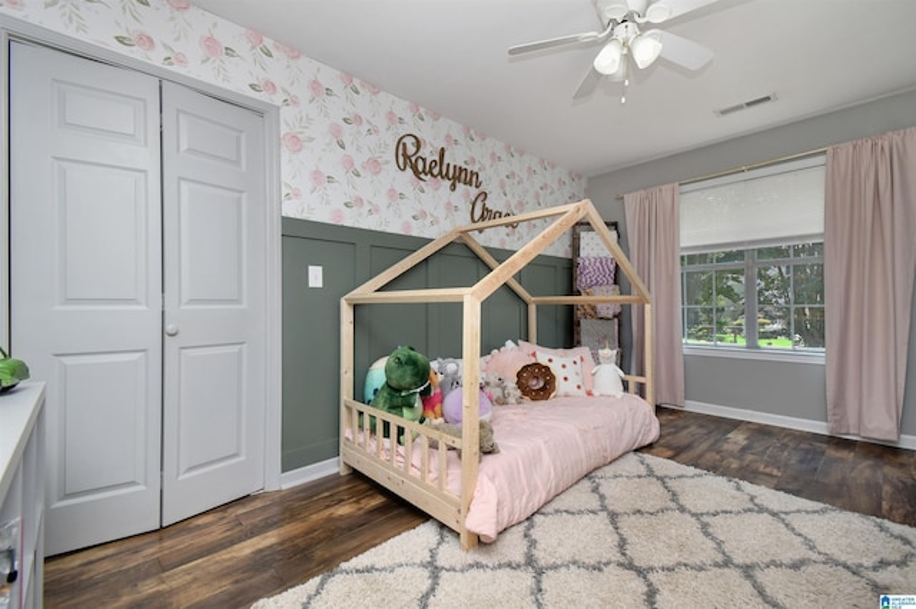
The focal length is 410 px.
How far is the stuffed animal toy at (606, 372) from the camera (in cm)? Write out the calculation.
Edges: (608, 348), (608, 395)
True span: about 33.4 cm
Span in pixels = 395 - 348 = 47 px
Distance from the camera = focal length * true span / span in pixels = 410 * 33.4 / 47 = 291.4 cm
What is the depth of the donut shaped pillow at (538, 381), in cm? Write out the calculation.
Edges: (515, 381), (556, 381)
True span: about 27.5 cm
Span in pixels = 556 - 515 = 41 px
Distance from the camera = focal length * true span / span in pixels = 410 * 27.5 / 41 = 275.0 cm
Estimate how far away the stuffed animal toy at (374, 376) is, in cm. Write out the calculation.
Edges: (380, 357), (370, 403)
True span: about 26.9 cm
Span in pixels = sqrt((380 - 370)^2 + (403 - 357)^2) = 47 px
Distance from the camera = focal length * true span / span in pixels = 410 * 26.9 / 47 = 234.7 cm
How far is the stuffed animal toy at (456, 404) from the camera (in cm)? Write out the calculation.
Edges: (442, 405), (492, 405)
True span: about 26.6 cm
Span in pixels = 492 - 442 = 50 px
Distance from the camera = focal length * true span / span in pixels = 410 * 26.6 / 50 = 218.1 cm
